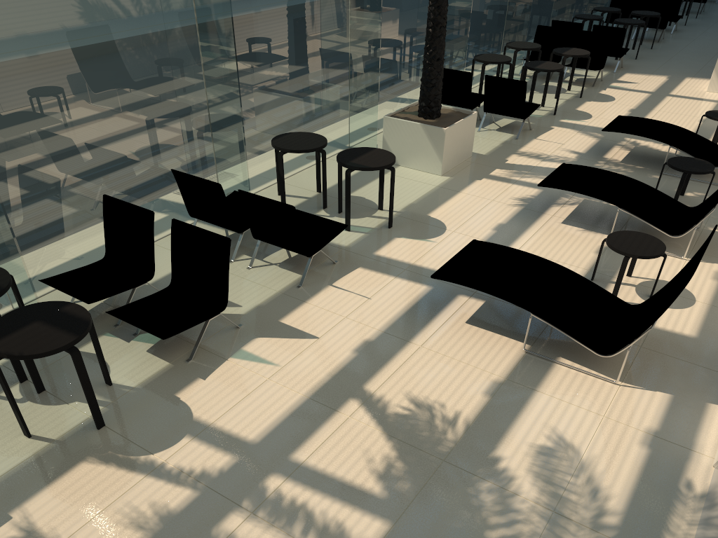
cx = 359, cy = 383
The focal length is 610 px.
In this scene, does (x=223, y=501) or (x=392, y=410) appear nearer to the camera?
(x=223, y=501)

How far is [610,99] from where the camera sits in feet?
39.1

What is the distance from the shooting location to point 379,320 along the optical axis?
19.0 feet

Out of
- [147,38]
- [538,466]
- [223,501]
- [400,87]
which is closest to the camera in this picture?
[223,501]

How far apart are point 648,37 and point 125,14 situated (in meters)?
16.3

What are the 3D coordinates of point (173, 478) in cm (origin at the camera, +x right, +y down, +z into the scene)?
(-128, 66, 423)

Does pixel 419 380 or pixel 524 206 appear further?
pixel 524 206

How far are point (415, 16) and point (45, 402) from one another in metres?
8.46

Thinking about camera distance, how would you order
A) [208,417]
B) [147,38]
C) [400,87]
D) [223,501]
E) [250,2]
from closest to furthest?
[223,501] < [208,417] < [147,38] < [250,2] < [400,87]

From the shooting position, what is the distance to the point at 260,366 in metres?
5.22

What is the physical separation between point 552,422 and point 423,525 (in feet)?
4.82

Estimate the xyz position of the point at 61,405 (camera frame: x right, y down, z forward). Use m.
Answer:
(-2.34, 0.18, 4.80)

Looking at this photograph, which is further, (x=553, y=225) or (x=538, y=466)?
(x=553, y=225)

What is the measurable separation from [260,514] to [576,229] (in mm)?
5433

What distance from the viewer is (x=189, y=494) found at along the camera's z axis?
4.13m

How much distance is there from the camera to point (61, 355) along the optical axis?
5.30 m

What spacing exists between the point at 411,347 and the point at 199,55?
4.02 meters

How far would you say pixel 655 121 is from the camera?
9281mm

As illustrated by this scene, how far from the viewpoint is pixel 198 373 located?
202 inches

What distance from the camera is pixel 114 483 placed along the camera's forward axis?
4187 millimetres

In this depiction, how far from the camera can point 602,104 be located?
1162 cm

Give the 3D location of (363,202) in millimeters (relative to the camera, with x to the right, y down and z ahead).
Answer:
(59, -2343, 7927)

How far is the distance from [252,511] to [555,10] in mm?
15162
